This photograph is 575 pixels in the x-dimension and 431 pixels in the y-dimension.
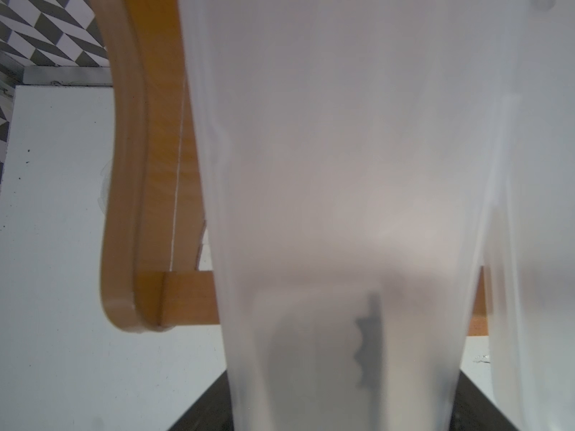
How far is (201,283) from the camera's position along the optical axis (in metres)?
0.096

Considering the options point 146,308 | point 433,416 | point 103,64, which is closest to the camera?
point 433,416

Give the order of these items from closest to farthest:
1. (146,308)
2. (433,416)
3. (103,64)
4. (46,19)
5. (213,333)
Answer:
(433,416) → (146,308) → (213,333) → (46,19) → (103,64)

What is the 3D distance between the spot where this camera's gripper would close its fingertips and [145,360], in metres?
0.247

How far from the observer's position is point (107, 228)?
0.083 m

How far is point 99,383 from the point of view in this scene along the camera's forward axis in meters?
0.268

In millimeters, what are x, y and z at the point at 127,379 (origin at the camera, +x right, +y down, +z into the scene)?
(-156, 154, 263)

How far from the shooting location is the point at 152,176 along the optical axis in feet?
0.290

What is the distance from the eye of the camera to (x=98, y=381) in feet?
0.880

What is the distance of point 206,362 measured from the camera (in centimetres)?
25.3

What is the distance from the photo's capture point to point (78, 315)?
0.282 meters

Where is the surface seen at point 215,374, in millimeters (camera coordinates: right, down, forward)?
(-70, 150, 250)

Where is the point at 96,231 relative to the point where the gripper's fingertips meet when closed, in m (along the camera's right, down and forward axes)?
(-0.214, -0.038, 0.203)

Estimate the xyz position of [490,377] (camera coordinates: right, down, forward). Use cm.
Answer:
(20.5, 15.4, 20.6)

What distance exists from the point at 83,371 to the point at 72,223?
5.57 inches

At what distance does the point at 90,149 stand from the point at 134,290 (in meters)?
0.296

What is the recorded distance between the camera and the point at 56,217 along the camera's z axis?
30.4cm

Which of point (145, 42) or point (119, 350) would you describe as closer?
point (145, 42)

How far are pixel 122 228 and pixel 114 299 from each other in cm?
2.0

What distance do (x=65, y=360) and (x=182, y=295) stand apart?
280 mm

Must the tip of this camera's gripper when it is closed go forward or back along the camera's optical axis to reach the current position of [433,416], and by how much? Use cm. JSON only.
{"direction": "back", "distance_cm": 2.8}

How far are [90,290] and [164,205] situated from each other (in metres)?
0.260

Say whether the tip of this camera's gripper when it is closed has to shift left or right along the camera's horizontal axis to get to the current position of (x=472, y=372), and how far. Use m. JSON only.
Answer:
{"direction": "right", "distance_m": 0.171}

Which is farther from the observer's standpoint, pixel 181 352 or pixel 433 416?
pixel 181 352

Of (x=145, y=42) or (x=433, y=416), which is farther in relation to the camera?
(x=145, y=42)

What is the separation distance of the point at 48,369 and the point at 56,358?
0.039ft

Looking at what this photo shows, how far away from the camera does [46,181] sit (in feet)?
1.027
